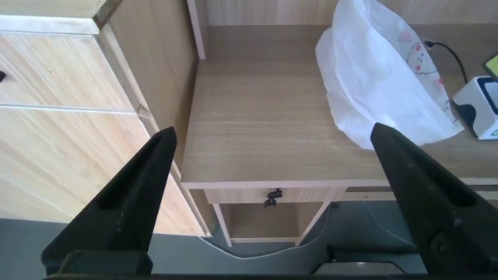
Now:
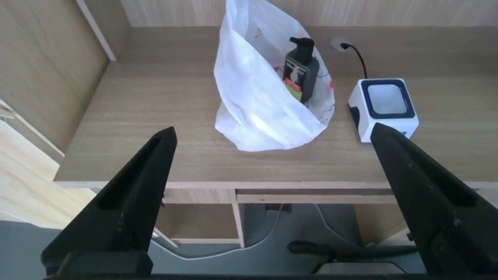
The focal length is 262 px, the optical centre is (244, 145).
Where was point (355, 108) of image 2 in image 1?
[468, 105]
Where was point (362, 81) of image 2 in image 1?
[478, 78]
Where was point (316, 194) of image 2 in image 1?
hidden
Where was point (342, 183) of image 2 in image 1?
[471, 180]
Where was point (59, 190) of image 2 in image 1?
hidden
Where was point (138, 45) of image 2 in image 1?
[222, 43]
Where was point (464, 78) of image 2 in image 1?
out of view
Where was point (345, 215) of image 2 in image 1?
[393, 211]
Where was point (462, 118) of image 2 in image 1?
out of view
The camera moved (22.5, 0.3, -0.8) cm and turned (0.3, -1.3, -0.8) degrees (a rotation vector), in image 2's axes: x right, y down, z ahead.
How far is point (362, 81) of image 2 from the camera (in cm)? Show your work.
Same point in image 1: (478, 78)
Lens distortion: small
With the camera's turn undone = (478, 78) rotated by (-0.3, 1.3, 0.8) degrees = (490, 81)
Disparity in x = 490 - 362 = 128 px
Pixels from centre = 490 - 244 = 246 px
Depth = (focal length * move right - pixels from centre * move ahead) / disparity = (262 * 22.5 - 246 * (-0.8)) / 128 = (5895 - (-196.8)) / 128 = 6091.8 / 128 = 47.6 cm
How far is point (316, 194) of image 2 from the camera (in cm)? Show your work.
Same point in image 1: hidden, so can't triangulate
Depth by eye ≈ 52.1 cm
